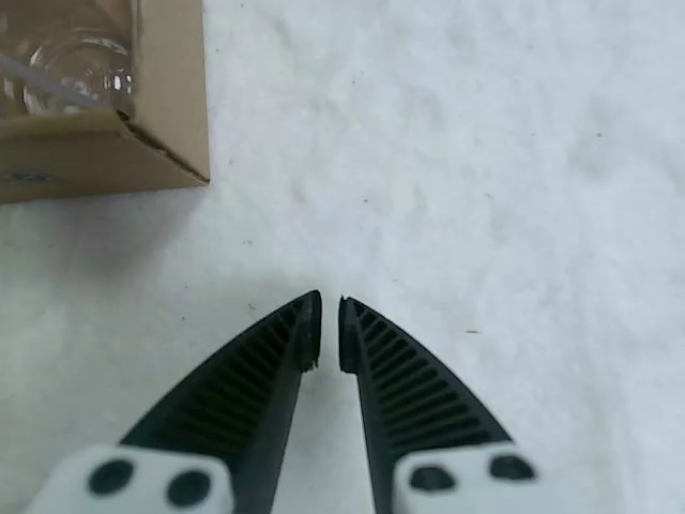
> Which one is deeper in the image, the point at (137, 434) or the point at (24, 414)?
the point at (24, 414)
> Estimate how far the point at (415, 303) lies from the point at (622, 159) in the physical scene. A rough figure will do.
9cm
> In this picture, how far from the camera is the point at (107, 347)? A rough figure will do.
17cm
> For this image, determine the depth of the point at (415, 303). A rough figure will do.
17cm
> Tell me how far into the scene the point at (391, 120) sits, measured from the camera. A rough figure will do.
18cm
